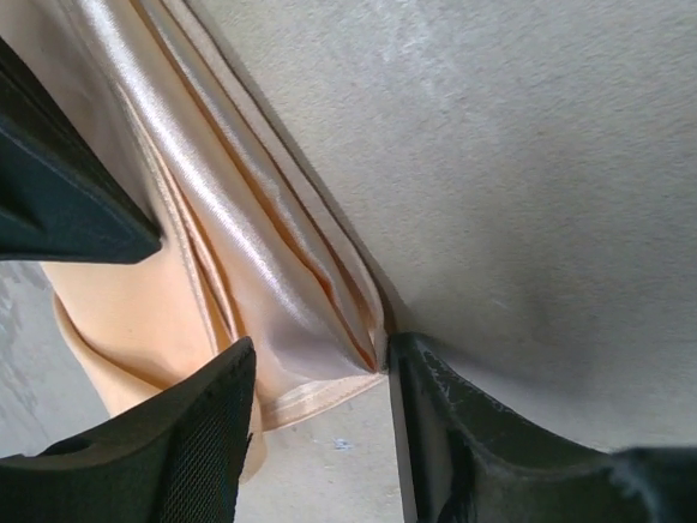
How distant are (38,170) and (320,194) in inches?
3.00

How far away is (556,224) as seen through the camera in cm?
11.3

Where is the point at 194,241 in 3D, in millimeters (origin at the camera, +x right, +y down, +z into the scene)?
(-49, -6, 167)

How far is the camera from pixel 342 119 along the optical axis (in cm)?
13.1

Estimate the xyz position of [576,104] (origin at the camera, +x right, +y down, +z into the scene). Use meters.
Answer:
(0.045, -0.031, 0.101)

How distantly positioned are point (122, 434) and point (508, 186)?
0.297ft

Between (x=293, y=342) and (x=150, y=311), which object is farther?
(x=150, y=311)

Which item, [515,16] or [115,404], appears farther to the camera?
[115,404]

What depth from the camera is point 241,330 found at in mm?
172

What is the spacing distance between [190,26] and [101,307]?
12.3 cm

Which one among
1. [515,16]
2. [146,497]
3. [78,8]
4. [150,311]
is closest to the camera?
[146,497]

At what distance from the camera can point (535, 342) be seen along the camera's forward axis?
129 millimetres

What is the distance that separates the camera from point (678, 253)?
0.102m

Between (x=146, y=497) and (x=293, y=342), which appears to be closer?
(x=146, y=497)

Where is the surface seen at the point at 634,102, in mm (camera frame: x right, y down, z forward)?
(54, -30, 95)

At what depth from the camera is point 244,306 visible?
0.543 ft

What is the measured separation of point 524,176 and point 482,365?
0.055 meters

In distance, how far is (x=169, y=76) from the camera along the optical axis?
0.143 metres

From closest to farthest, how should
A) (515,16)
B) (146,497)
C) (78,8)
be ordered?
(146,497)
(515,16)
(78,8)

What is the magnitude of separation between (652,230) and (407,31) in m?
0.067

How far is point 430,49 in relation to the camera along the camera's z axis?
112mm

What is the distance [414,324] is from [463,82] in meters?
0.068

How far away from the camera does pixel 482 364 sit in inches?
5.52
